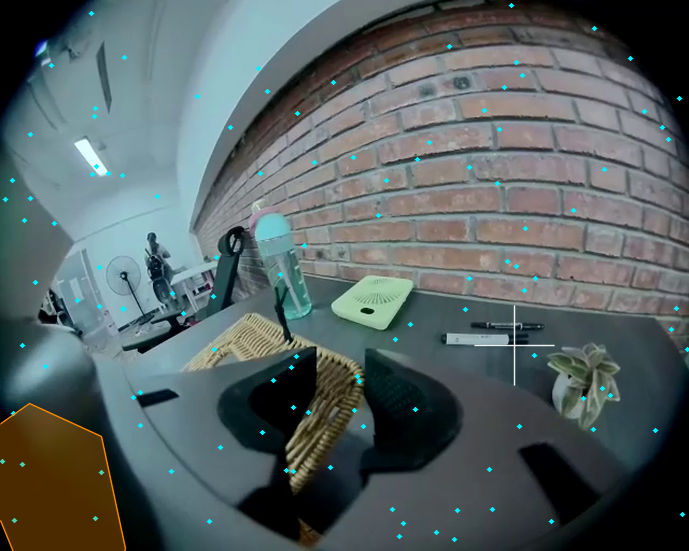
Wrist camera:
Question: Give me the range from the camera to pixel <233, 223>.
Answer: 100.9 centimeters

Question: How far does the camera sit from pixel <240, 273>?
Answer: 125.8 centimeters

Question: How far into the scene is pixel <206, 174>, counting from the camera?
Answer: 76.3 centimeters

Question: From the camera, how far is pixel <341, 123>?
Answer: 33.1 centimeters

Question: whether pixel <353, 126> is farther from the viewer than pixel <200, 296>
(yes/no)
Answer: No

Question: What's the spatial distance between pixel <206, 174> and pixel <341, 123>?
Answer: 100.7 centimeters

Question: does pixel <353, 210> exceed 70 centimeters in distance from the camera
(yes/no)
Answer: No

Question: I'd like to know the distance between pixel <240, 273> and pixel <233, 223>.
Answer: 44.5 centimeters

